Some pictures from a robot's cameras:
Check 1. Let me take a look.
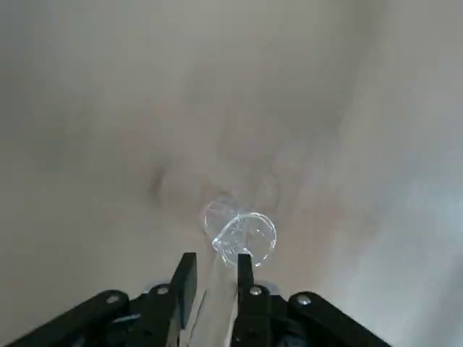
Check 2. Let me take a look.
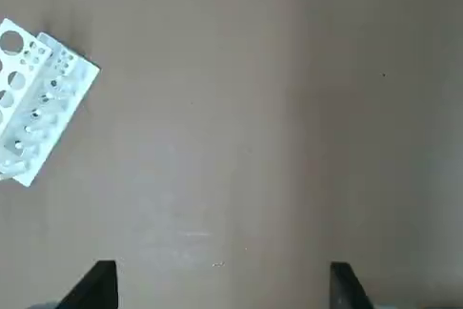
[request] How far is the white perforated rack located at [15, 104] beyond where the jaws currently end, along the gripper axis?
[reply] 317 millimeters.
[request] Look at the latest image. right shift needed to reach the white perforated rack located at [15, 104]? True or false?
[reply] False.
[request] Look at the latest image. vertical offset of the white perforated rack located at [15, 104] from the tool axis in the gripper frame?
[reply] Up by 66 millimeters.
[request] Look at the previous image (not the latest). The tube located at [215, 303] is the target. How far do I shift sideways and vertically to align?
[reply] Left by 12 millimeters; down by 97 millimeters.
